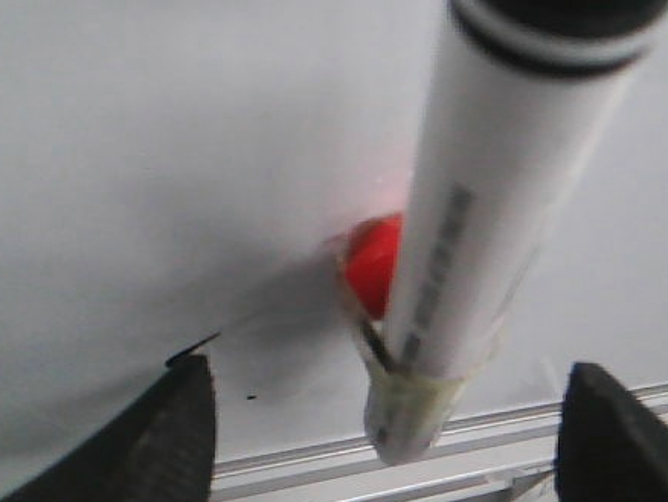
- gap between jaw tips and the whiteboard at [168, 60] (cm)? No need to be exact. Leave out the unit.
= 7
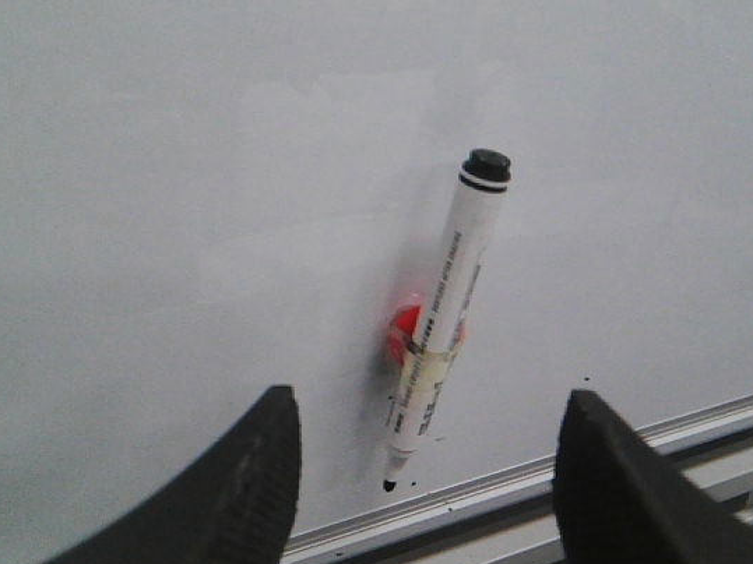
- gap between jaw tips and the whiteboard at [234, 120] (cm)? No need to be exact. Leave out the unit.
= 11
